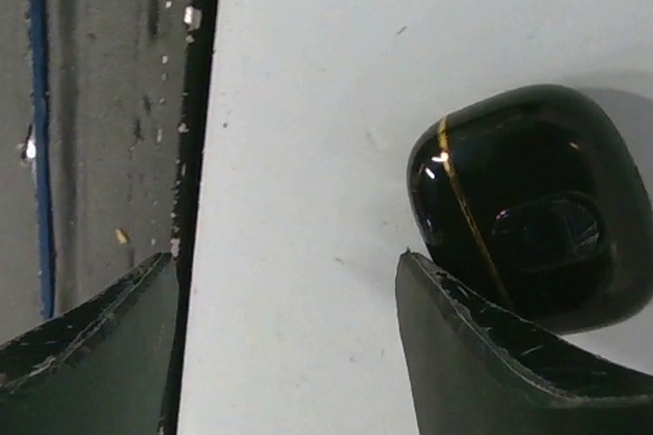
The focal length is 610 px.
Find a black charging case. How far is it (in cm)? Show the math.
Pixel: (535, 206)
Endpoints: (489, 100), (581, 330)
Apparent size = sqrt((581 - 489)^2 + (330 - 100)^2) = 248 px
Physical size ≈ 5.1 cm
Depth = focal length * physical size / apparent size = 610 * 5.1 / 248 = 12.5 cm
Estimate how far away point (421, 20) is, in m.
0.14
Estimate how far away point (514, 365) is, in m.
0.08
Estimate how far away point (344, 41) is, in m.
0.15
